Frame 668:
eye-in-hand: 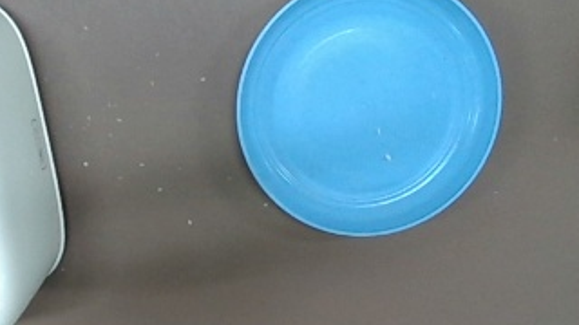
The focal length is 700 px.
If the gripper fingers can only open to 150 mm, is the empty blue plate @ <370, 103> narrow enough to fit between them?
No

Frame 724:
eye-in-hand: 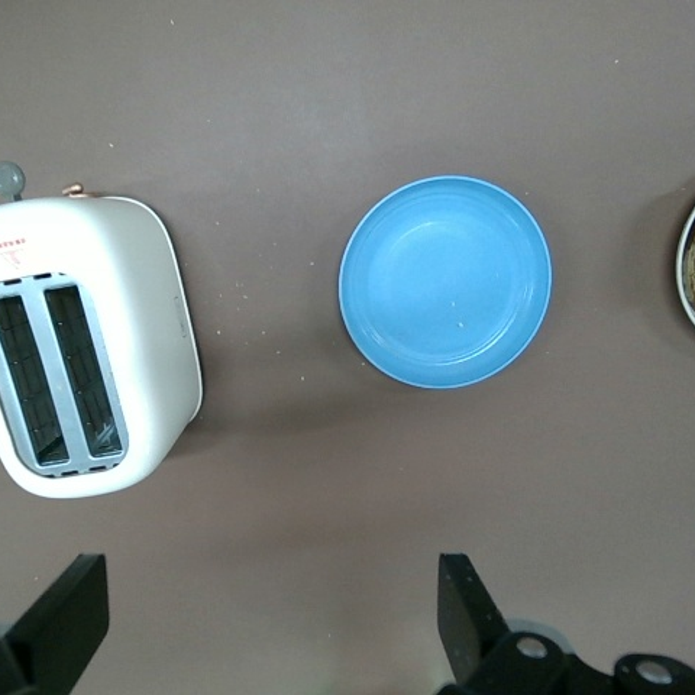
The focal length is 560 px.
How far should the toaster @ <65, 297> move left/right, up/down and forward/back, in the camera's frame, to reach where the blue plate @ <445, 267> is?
Right 315 mm / up 40 mm / forward 113 mm

